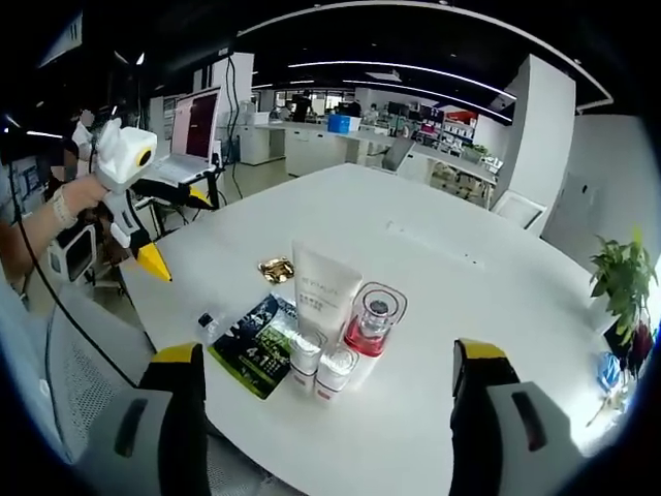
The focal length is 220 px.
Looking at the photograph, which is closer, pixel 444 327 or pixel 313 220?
pixel 444 327

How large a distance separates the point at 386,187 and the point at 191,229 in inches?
29.27

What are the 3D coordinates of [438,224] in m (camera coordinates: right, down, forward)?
(0.355, -0.075, 0.639)

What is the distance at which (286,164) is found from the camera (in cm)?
312.8

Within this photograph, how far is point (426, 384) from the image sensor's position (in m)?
0.238

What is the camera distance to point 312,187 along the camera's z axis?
0.782 meters

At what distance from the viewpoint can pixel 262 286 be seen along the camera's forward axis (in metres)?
0.372

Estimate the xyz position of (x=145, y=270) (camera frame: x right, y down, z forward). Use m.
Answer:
(-0.408, 0.050, 0.357)

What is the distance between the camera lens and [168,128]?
340.0 cm

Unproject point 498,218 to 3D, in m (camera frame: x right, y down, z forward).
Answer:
(0.802, -0.139, 0.793)

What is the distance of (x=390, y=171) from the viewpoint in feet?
6.294

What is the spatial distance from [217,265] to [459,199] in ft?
3.326

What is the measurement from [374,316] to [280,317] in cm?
20.6

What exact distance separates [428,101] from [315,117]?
301.4 centimetres

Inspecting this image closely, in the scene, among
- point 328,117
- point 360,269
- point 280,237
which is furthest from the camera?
point 328,117

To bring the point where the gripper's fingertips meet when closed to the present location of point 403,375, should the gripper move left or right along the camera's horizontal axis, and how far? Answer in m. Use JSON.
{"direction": "right", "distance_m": 0.093}

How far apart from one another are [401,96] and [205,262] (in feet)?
20.378

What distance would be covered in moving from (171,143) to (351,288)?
2.859 ft

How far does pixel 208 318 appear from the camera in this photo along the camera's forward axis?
0.298 metres

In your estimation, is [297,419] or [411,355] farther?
[411,355]

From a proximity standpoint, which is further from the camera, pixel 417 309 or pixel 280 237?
pixel 280 237

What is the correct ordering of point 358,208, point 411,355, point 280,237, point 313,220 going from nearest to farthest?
point 411,355 < point 280,237 < point 313,220 < point 358,208

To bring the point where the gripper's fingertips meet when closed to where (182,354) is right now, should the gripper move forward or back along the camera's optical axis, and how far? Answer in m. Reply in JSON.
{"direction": "back", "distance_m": 0.050}

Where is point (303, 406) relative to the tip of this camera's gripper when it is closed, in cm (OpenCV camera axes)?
(-4.2, 13.7, 8.4)

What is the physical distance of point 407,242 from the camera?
1.753 ft

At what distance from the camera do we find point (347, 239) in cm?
52.1

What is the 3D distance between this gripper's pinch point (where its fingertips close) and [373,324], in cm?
3.6
